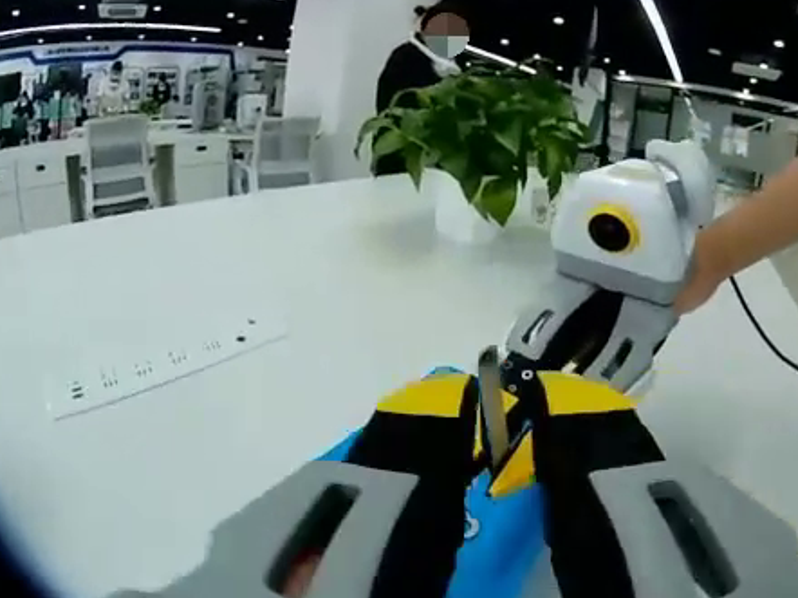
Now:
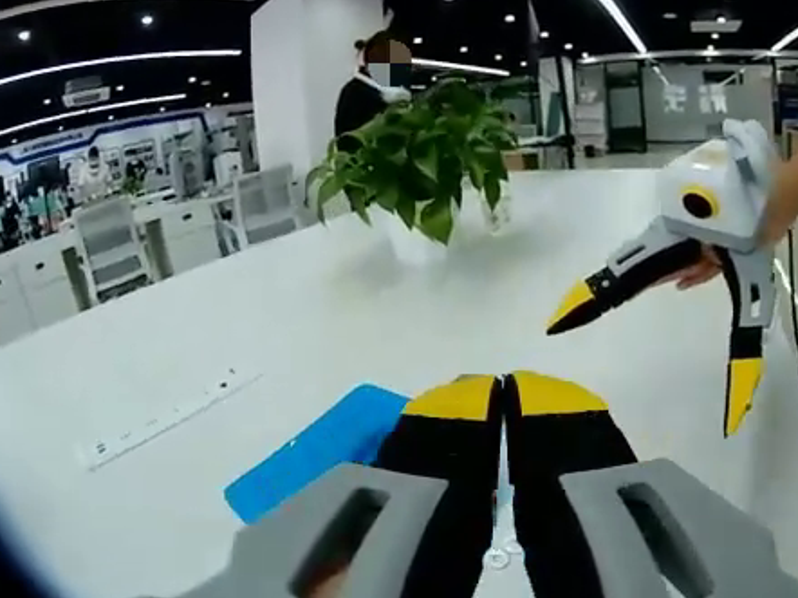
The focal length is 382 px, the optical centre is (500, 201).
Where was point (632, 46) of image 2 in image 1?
[670, 73]
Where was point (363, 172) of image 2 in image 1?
[424, 133]
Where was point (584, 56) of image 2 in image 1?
[620, 73]
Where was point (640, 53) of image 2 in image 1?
[676, 82]
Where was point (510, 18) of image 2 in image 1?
[558, 21]
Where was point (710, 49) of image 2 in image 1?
[745, 93]
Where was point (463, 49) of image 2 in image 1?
[503, 41]
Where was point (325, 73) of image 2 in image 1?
[372, 33]
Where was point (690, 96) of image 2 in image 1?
[714, 135]
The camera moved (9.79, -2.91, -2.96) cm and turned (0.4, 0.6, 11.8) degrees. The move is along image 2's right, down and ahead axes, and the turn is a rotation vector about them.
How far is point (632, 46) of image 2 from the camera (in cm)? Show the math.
Match in image 1: (670, 73)
Lens distortion: too large to triangulate
Depth ≈ 537.0 cm
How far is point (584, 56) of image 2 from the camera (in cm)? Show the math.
Match in image 1: (620, 73)
Lens distortion: too large to triangulate
Depth ≈ 566.6 cm
